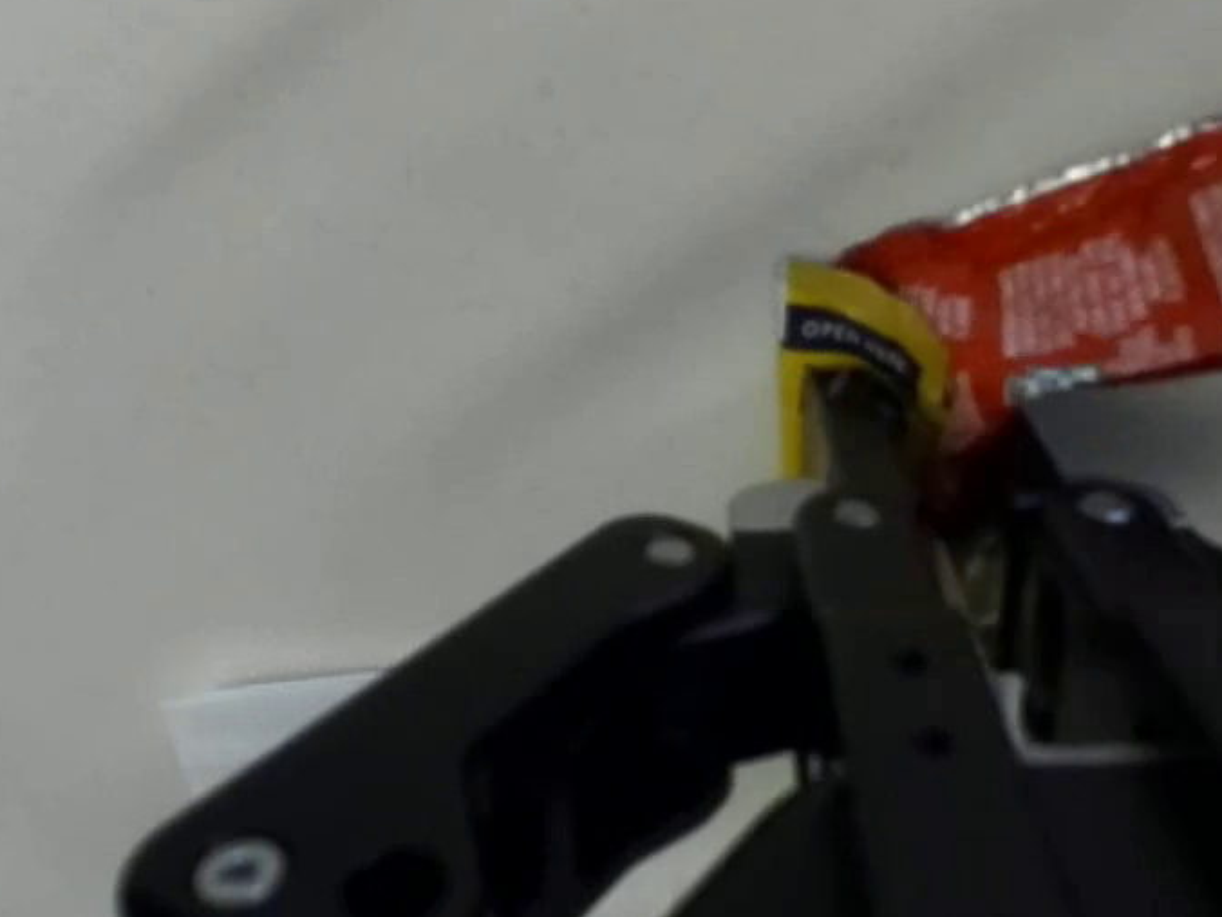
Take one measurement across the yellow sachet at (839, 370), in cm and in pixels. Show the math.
Physical size ≈ 2.1 cm
Edges: (778, 370), (948, 370)
Size in the image = 948 − 778 = 170 px
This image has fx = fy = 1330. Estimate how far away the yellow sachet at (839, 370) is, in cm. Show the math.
Distance from the camera = focal length × physical size ÷ size in the image = 1330 × 2.1 ÷ 170 = 16.4 cm
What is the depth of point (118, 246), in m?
0.172
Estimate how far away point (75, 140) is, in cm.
16.6
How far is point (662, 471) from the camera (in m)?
0.182
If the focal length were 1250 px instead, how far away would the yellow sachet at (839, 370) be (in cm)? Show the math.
Distance from the camera = focal length × physical size ÷ size in the image = 1250 × 2.1 ÷ 170 = 15.4 cm
